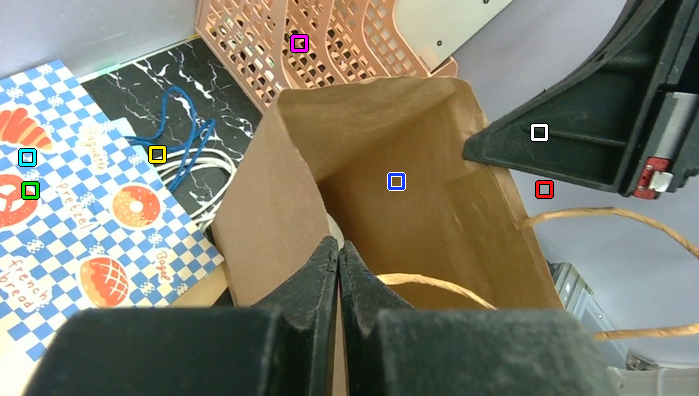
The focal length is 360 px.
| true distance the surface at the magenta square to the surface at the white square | 49 centimetres |
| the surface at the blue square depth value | 27 centimetres |
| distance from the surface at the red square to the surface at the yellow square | 66 centimetres |
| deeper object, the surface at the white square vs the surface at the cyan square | the surface at the cyan square |
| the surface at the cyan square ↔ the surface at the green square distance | 3 centimetres |
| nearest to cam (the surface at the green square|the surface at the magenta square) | the surface at the green square |
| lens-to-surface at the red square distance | 68 centimetres |
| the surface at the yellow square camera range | 43 centimetres |
